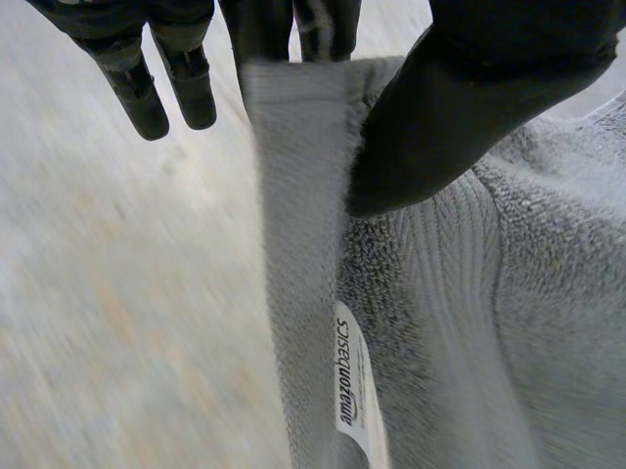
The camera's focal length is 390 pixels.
the point at 132,445 observed depth = 0.490 metres
Euclidean the point at 116,329–the point at 32,148 = 0.331 metres
the point at 248,248 camera range = 0.585 metres
more remote of the point at 208,135 and the point at 116,329 = the point at 208,135
estimated 3D distance, the point at 132,445 to the point at 208,135 = 0.465 metres
the point at 230,211 distance to camera = 0.600 metres
